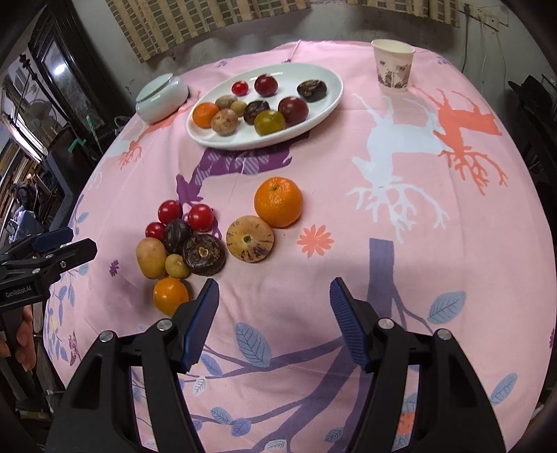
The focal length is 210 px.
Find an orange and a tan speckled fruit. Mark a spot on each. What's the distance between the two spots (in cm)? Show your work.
Orange: pixel (277, 200), depth ≈ 18.7 cm
Tan speckled fruit: pixel (250, 239), depth ≈ 18.2 cm
Offset across the image ≈ 4.1 cm
Depth offset = 18.7 − 18.2 = 0.5 cm
Straight-line distance = √(offset across the image² + depth offset²) = √(4.1² + 0.5²) = 4.1 cm
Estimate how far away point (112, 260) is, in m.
0.26
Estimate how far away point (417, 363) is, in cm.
5.9
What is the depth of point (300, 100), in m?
0.24
